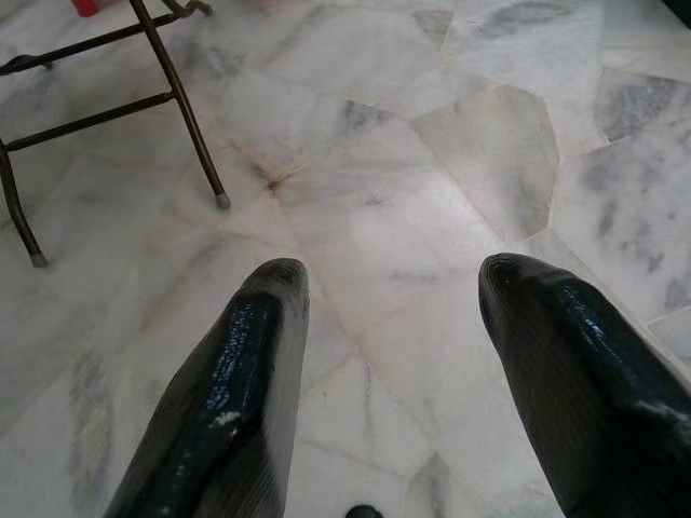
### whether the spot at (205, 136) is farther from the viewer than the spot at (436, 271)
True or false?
true

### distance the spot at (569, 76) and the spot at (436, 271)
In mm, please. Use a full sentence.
Between the spot at (569, 76) and the spot at (436, 271), the distance is 507 mm.

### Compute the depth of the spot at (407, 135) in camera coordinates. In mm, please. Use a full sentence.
From the viewpoint of this photo, the spot at (407, 135) is 892 mm away.

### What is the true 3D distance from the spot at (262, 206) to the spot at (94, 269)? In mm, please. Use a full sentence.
A string stretched from the spot at (262, 206) to the spot at (94, 269) would measure 365 mm.

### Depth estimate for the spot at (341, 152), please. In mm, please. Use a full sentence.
Relative to the camera, the spot at (341, 152) sits at a depth of 900 mm.

